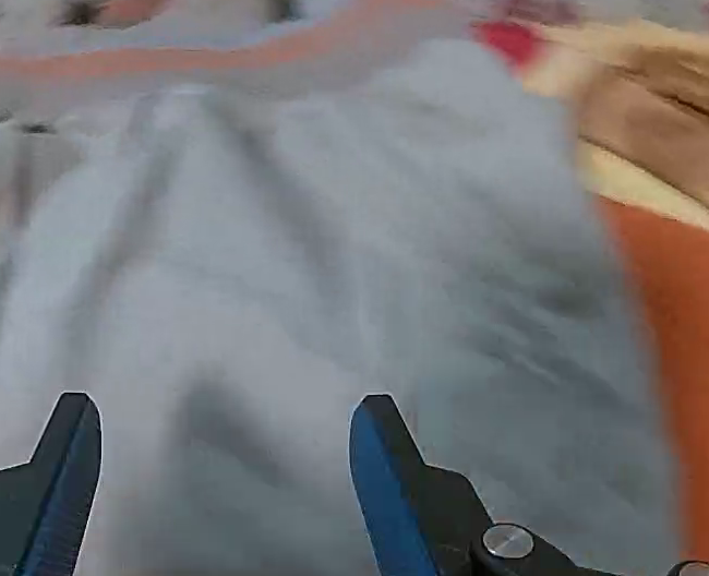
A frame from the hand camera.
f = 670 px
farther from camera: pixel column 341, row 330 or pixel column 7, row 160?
pixel column 7, row 160
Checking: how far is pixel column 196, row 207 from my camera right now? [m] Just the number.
0.210
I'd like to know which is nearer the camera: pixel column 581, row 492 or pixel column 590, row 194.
pixel column 581, row 492
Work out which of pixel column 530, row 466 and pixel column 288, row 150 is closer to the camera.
pixel column 530, row 466
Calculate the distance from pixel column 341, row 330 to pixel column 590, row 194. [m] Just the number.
0.088
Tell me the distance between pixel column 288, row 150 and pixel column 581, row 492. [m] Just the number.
0.141
